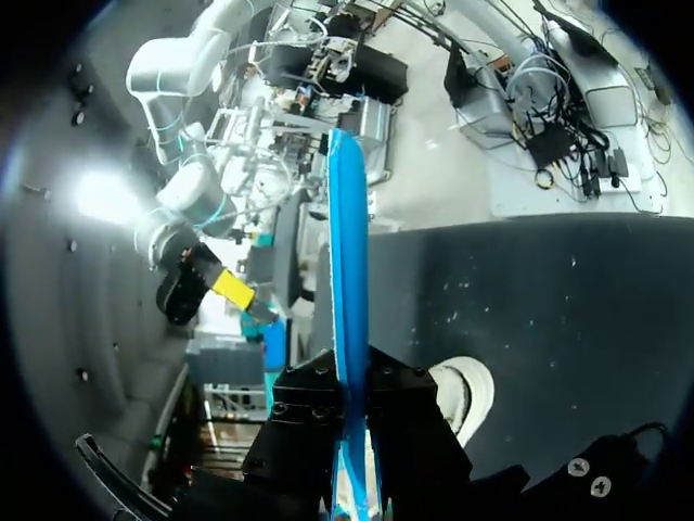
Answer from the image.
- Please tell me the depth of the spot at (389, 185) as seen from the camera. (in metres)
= 1.721
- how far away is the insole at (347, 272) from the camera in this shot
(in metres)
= 0.073
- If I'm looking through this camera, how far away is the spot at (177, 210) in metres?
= 0.305
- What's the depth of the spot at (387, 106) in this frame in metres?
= 1.694
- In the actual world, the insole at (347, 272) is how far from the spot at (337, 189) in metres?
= 0.026
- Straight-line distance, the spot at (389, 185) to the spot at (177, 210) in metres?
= 1.630
